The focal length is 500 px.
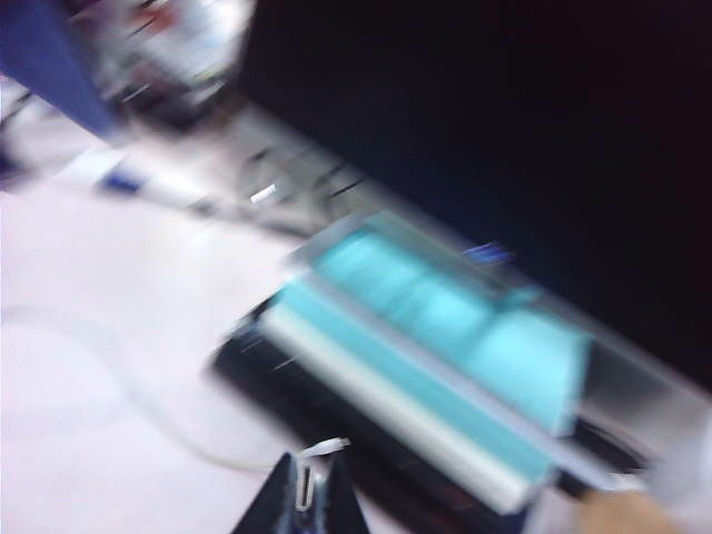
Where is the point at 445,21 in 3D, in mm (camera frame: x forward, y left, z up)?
(332, -54, 159)

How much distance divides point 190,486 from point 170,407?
2.67 inches

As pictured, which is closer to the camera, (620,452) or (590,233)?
(590,233)

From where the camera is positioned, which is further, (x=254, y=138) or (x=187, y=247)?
(x=254, y=138)

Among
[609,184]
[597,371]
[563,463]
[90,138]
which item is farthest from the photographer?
[90,138]

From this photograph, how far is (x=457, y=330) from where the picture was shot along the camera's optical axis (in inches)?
17.79

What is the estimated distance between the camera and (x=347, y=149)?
41.0cm

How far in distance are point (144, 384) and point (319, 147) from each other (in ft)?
0.795

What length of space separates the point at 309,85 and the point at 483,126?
0.142 m

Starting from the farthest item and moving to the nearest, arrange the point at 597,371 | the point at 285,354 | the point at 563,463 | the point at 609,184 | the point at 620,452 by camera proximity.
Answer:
the point at 597,371
the point at 620,452
the point at 285,354
the point at 563,463
the point at 609,184

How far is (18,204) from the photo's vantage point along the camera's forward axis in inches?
20.25

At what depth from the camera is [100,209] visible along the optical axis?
0.552 metres

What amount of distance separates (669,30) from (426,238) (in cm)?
30.2

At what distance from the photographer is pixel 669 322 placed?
353mm

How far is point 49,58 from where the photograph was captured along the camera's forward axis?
215 millimetres

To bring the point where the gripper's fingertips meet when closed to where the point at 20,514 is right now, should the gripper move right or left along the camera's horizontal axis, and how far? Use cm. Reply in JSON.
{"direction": "left", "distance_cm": 20.6}

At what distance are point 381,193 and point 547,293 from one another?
0.499 ft

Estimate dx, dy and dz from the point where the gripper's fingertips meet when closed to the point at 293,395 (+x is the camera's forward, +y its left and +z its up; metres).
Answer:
(0.320, 0.048, -0.070)

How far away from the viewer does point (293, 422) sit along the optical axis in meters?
0.416

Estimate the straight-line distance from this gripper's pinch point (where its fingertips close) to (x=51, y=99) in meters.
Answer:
0.209

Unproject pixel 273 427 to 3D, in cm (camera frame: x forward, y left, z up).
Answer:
(42.7, 7.5, -13.7)

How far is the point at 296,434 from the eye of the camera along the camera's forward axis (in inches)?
16.51

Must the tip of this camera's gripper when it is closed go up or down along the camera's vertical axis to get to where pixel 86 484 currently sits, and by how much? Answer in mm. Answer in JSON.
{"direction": "down", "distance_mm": 111}

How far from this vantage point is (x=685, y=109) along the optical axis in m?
0.293

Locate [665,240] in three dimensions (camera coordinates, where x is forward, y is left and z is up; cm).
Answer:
(33.0, -19.7, 1.6)

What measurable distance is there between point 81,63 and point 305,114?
21.3cm

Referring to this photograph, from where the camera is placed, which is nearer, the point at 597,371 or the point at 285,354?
the point at 285,354
